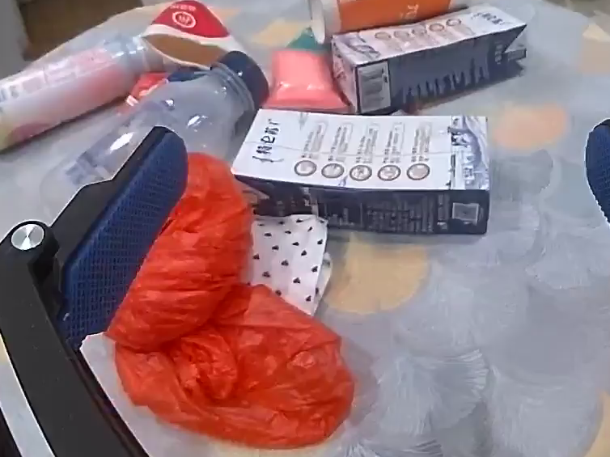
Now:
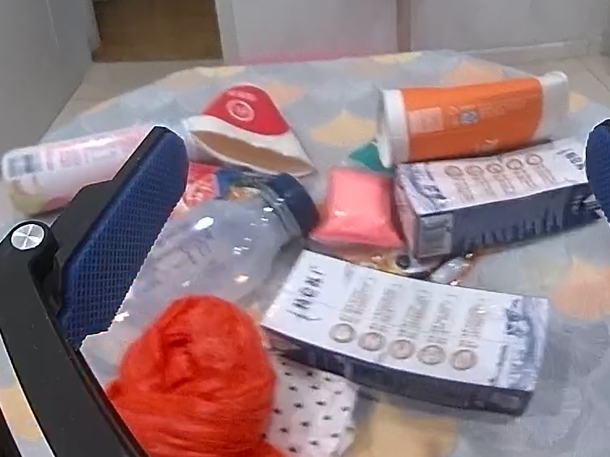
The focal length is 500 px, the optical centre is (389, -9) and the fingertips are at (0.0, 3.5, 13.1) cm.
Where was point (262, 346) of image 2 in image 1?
[234, 182]
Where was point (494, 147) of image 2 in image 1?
[416, 14]
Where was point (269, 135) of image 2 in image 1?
[212, 37]
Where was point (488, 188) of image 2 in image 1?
[415, 43]
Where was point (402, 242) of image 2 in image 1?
[346, 104]
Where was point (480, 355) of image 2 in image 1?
[433, 165]
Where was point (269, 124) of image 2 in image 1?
[211, 29]
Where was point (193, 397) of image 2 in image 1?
[176, 234]
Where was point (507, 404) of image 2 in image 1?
[469, 218]
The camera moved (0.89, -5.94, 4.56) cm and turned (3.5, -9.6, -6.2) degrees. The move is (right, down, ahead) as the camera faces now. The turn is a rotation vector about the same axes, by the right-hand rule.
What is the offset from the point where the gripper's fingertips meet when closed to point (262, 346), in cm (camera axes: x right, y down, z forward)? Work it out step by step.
In image 1: (234, 182)
Lens distortion: too large to triangulate
Depth ≈ 17.1 cm
Right of the camera ≈ -5.5 cm
Down from the camera ≈ 15.4 cm
Offset = (right, down, depth) − fingertips = (-5.5, 15.4, 17.1) − (0.0, 3.5, 13.1) = (-5.5, 11.9, 4.0) cm
Is that point where the fingertips would close? no
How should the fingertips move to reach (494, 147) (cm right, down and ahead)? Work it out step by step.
In image 1: (416, 14)
Lens distortion: too large to triangulate
Depth ≈ 31.3 cm
Right of the camera ≈ 7.0 cm
Down from the camera ≈ 10.3 cm
Offset = (right, down, depth) − fingertips = (7.0, 10.3, 31.3) − (0.0, 3.5, 13.1) = (7.0, 6.8, 18.2) cm
Is that point where the fingertips would close? no
